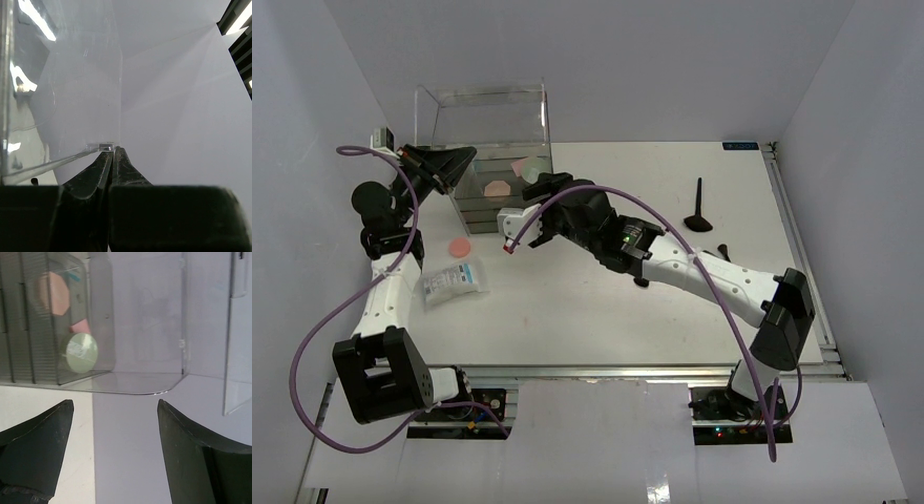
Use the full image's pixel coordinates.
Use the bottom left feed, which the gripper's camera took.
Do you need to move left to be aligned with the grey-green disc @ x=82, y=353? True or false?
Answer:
true
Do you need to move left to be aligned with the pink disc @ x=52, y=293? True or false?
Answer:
true
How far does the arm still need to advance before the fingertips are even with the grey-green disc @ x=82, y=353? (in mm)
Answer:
The gripper's remaining advance to be level with the grey-green disc @ x=82, y=353 is 198 millimetres.
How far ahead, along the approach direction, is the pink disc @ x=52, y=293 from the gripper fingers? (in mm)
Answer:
Only counting the approach direction, the pink disc @ x=52, y=293 is forward of the fingertip plane by 227 millimetres.
